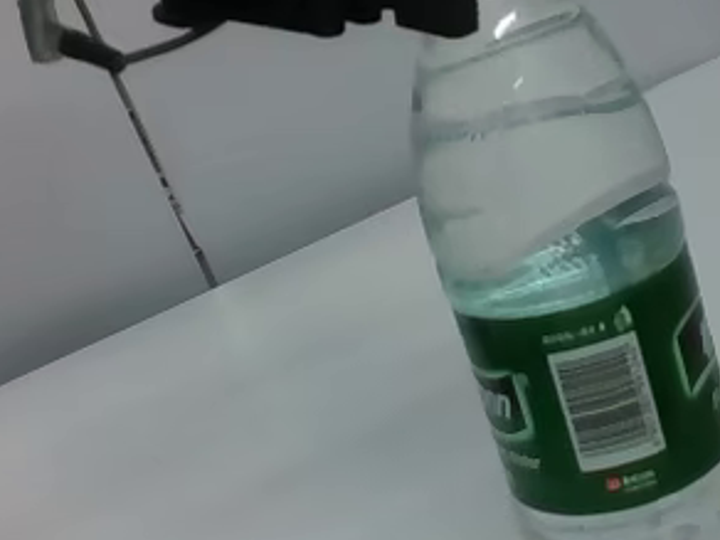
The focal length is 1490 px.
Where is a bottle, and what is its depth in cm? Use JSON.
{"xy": [546, 198], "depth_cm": 35.3}
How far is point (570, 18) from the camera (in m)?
0.356
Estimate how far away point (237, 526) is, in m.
0.563
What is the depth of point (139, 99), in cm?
79.8
